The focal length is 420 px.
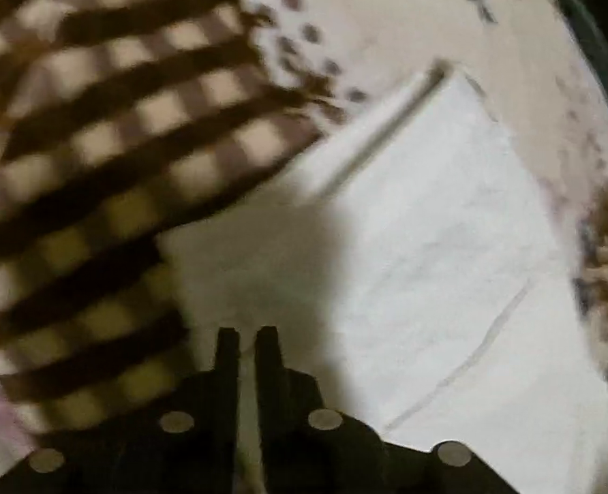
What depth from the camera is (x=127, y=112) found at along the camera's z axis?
0.467 ft

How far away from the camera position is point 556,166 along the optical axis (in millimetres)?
256

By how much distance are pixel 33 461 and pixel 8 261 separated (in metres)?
0.10

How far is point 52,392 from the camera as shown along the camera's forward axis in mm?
132

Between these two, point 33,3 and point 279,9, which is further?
point 279,9

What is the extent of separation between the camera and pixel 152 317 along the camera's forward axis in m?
0.15

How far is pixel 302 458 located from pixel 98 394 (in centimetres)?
10.2

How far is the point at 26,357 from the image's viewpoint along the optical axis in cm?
12.9

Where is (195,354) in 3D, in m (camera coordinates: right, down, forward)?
(-0.041, 0.042, 0.153)

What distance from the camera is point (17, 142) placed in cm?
12.5

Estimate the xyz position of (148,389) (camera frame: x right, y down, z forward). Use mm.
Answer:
(-58, 55, 145)

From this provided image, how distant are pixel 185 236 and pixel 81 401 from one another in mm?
78

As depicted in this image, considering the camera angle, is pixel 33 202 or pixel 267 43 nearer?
pixel 33 202

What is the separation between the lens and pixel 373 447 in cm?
7.1

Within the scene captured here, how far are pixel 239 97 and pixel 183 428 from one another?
136 mm

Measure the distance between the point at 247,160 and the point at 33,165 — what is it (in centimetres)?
8.5

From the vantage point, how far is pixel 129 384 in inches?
5.61

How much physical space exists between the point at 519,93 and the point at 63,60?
270 mm

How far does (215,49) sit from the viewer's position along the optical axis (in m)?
0.16

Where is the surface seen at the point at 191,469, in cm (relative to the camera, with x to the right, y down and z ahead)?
(-1.9, 4.2, 6.8)
